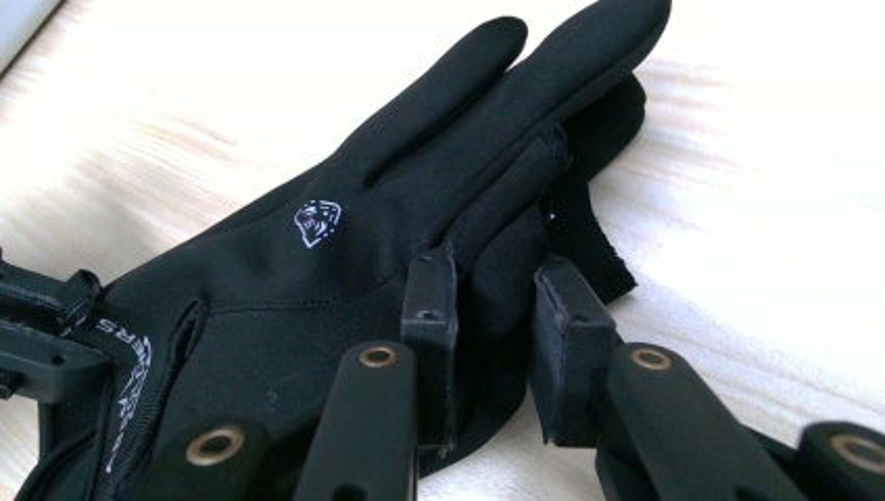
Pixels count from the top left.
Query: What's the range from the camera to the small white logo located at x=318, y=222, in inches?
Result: About 4.7 in.
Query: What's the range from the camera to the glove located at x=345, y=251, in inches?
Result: About 4.5 in.
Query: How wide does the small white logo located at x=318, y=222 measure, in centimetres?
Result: Around 1.3 cm, I'd say.
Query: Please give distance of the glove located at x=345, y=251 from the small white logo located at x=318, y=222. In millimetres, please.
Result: About 13 mm apart.
